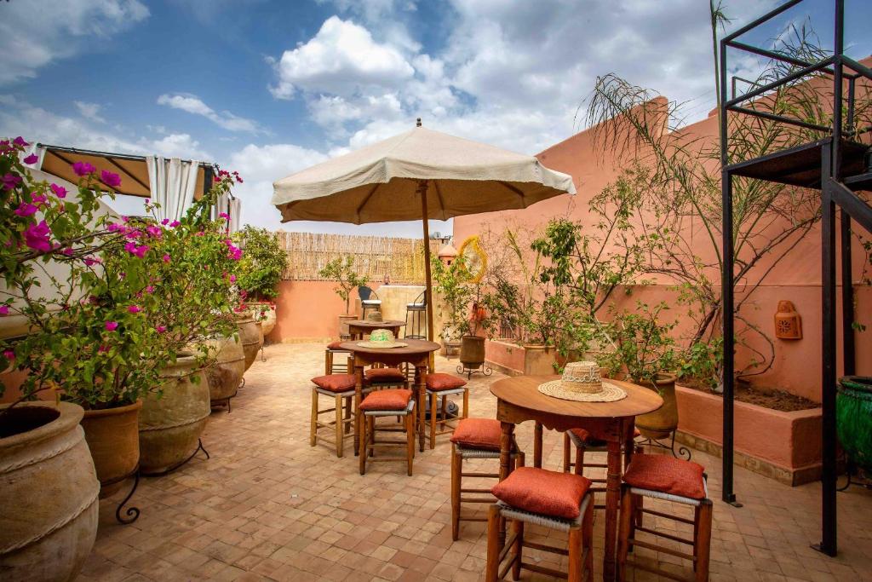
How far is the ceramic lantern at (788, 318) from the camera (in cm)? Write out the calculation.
Endpoints: (788, 300), (788, 341)
Actual size ≈ 33.7 cm
Size in the image = 341 − 300 = 41 px
Focal length ≈ 440 px
Depth = focal length × actual size / size in the image = 440 × 33.7 / 41 = 361.7 cm
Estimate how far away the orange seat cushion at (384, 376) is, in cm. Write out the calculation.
Endpoints: (364, 376), (404, 375)
Actual size ≈ 37.6 cm
Size in the image = √((404 − 364)² + (376 − 375)²) = 40 px
Depth = focal length × actual size / size in the image = 440 × 37.6 / 40 = 413.6 cm
